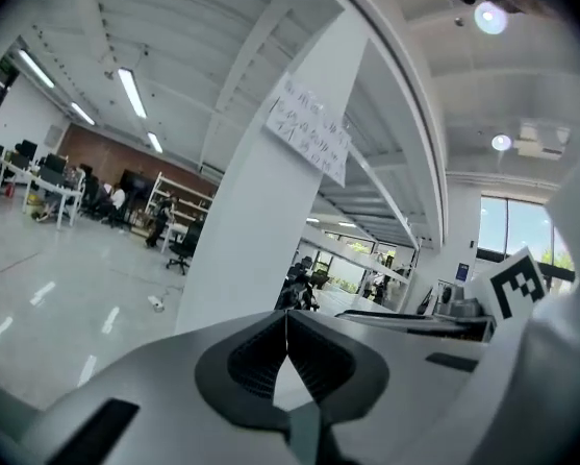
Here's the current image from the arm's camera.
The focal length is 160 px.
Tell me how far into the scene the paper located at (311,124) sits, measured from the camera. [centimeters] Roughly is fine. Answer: The camera is 37 cm from the paper located at (311,124).
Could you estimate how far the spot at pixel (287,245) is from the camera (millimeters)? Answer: The spot at pixel (287,245) sits about 404 mm away.
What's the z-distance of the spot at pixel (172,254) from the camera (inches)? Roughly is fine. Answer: Approximately 134 in.
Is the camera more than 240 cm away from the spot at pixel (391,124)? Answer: no
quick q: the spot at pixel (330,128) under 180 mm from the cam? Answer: no
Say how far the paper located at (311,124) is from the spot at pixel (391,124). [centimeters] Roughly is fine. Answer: It's about 132 cm.
